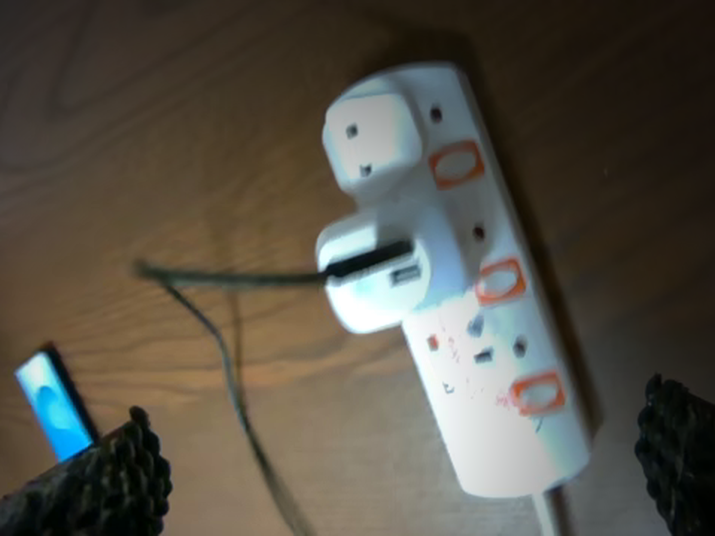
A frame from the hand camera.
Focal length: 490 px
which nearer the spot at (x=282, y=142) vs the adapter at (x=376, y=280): The adapter at (x=376, y=280)
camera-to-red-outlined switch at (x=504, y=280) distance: 0.210 m
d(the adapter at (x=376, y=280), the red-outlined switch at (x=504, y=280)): 0.058 m
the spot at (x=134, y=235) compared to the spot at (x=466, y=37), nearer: The spot at (x=466, y=37)
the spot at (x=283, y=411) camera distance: 0.328 m
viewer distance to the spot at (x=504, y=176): 0.222 m
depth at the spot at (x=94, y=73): 0.345 m
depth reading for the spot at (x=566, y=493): 0.241 m
